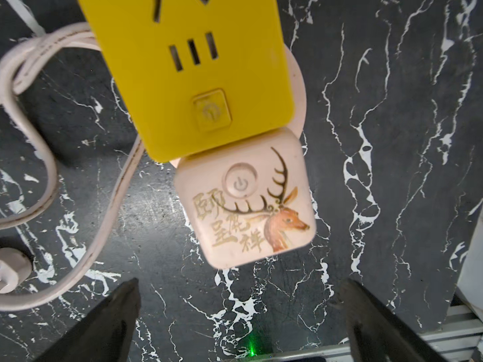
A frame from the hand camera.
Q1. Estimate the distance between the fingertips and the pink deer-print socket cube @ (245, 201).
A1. The fingertips are 0.036 m from the pink deer-print socket cube @ (245, 201).

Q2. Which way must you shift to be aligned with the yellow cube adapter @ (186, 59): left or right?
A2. The answer is left.

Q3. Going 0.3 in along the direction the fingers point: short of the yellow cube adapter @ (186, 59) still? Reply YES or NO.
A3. YES

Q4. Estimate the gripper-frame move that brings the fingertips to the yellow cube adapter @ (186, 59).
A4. The hand-frame displacement from the fingertips to the yellow cube adapter @ (186, 59) is 0.019 m to the left, 0.084 m up and 0.019 m forward.

